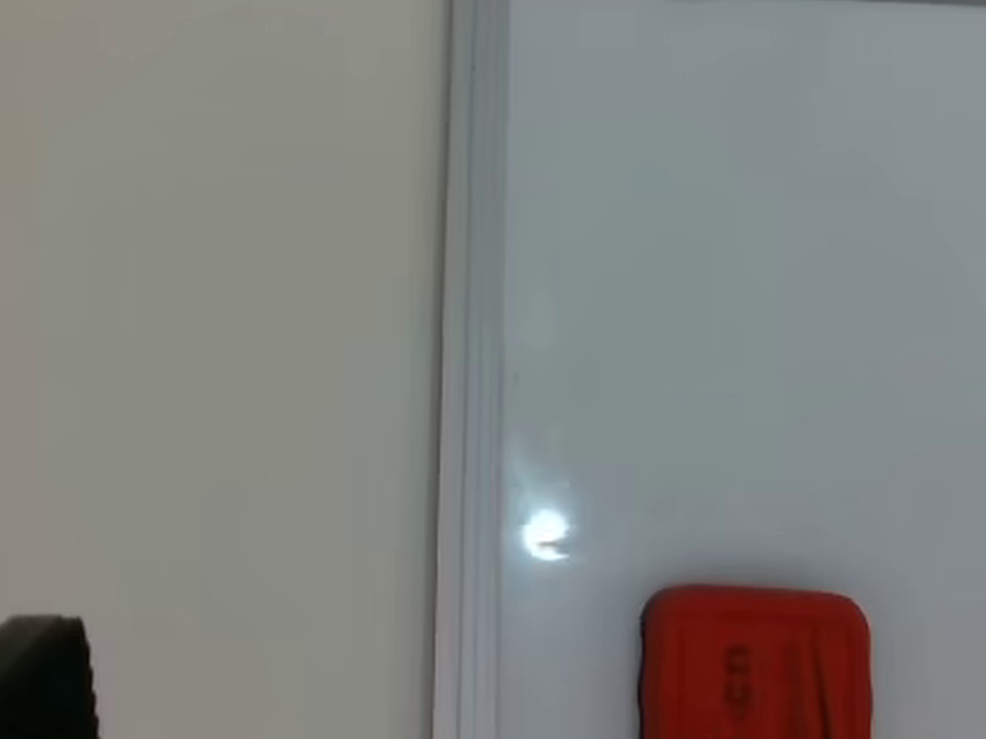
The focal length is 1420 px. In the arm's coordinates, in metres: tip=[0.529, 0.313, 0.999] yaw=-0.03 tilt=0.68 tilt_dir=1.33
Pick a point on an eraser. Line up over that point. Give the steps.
Eraser: at (751, 721)
Spot straight below the gripper: (348, 678)
Gap right in the picture ≈ 0.098 m
Gap up in the picture ≈ -0.011 m
Picture right, in the arm's axes = (cos(yaw), sin(yaw)) = (cos(-0.03), sin(-0.03)) = (1.000, -0.030)
Picture up, in the arm's axes = (-sin(yaw), cos(yaw)) = (0.030, 1.000)
Move = gap right * picture right + gap up * picture up = 0.098 * (1.000, -0.030) + (-0.011) * (0.030, 1.000) = (0.098, -0.014) m
Target = tip + move = (0.529, 0.313) + (0.098, -0.014) = (0.627, 0.299) m
Distance to move = sqrt(0.098^2 + (-0.014)^2) = 0.099 m
Already lined up (within 0.02 m)? 0.099 >= 0.02, so no
